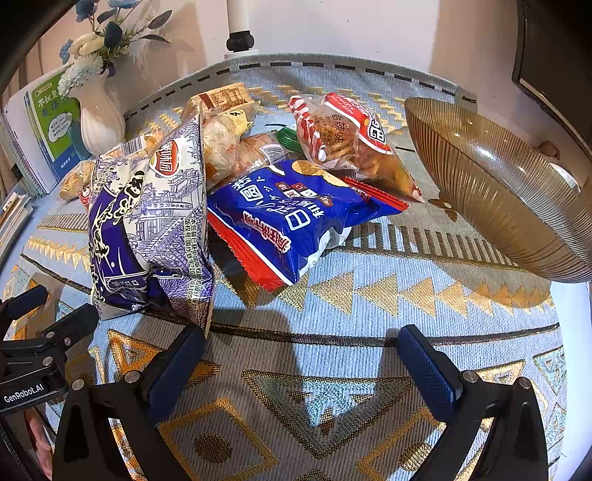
(1) For the log: distance between the spot at pixel (466, 257) and the spot at pixel (199, 182), in inches? Round it. Spell it out.
Solution: Seven inches
(2) I want to know how far the spot at pixel (208, 261) is from the camera. In inches, please. Round it. Spell it out.
Solution: Four inches
(3) What is the depth value of the spot at pixel (322, 434), in inches? Round it. Spell it out.
Solution: Three inches
(4) Work out how far the spot at pixel (434, 309) is from the camera's viewpoint. In inches, please. Round it. Spell it out.
Solution: Four inches
(5) Give me the depth of the spot at pixel (188, 261). In inches, please. Round it. Spell it out.
Solution: Four inches
(6) For the spot at pixel (199, 182) and the spot at pixel (466, 257), whose distance to the camera is larger?
Solution: The spot at pixel (466, 257)
(7) Find the distance between the spot at pixel (188, 261) and the spot at pixel (246, 153). In inches, please. Round it. Spell it out.
Solution: Four inches
(8) Is the spot at pixel (246, 153) more distant from the camera than 9 inches?
Solution: Nope
